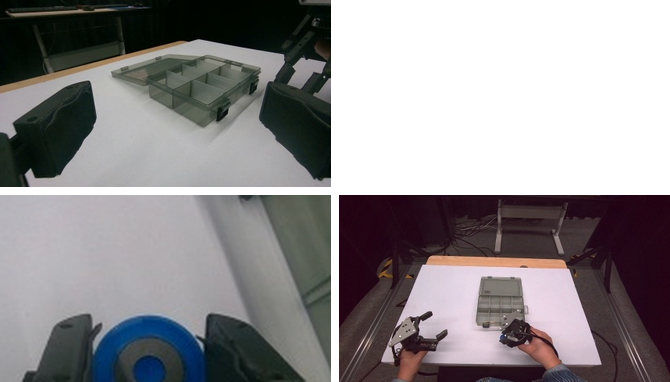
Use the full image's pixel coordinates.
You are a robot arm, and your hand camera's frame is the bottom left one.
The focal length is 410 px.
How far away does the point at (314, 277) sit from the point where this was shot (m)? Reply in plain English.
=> Around 0.147 meters.
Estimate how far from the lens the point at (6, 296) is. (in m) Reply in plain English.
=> 0.146 meters from the camera.
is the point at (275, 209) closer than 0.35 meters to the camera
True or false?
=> true
